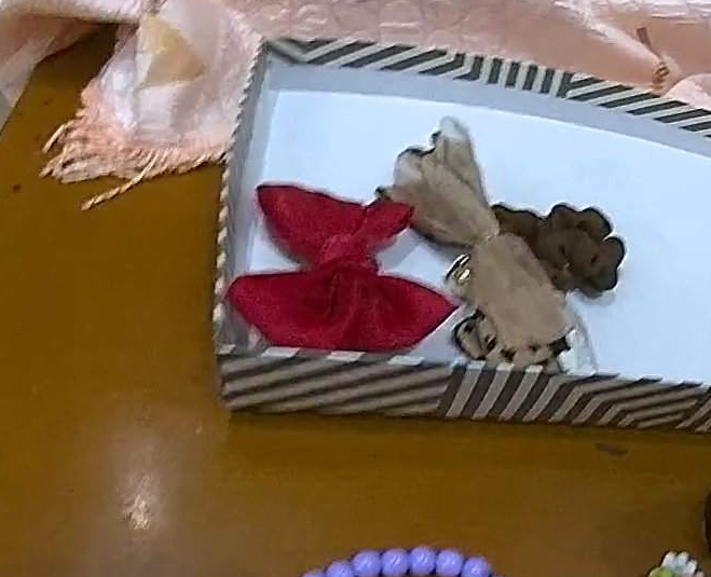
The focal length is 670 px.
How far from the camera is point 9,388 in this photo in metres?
0.236

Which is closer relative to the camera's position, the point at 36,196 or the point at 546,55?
the point at 36,196

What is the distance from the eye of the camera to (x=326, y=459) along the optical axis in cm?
22.7

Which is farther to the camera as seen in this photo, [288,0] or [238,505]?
[288,0]

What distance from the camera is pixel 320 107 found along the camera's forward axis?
373 mm

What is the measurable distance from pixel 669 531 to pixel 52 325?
263 mm

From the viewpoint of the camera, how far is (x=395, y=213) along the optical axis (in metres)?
0.286

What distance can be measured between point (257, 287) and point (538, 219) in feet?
0.456

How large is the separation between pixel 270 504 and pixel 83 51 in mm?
381

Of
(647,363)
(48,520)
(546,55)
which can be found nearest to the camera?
(48,520)

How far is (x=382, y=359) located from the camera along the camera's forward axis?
211mm

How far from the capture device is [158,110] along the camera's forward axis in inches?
13.00

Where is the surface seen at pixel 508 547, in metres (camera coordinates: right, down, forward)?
(0.054, 0.087, 0.210)

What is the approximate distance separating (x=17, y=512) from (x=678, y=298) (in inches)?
12.13

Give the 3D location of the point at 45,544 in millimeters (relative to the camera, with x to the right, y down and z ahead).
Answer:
(-106, 82, 194)

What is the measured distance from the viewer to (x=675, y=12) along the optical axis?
0.411 metres

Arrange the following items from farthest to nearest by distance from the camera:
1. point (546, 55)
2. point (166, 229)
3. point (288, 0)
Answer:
point (546, 55) → point (288, 0) → point (166, 229)

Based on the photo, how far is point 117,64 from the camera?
1.231 ft

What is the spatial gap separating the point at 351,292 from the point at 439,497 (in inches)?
3.20

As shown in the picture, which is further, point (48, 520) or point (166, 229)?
point (166, 229)

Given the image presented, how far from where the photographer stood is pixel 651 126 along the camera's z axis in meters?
0.397

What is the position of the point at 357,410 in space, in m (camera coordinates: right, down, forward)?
(0.001, 0.043, 0.234)

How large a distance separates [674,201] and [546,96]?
98mm
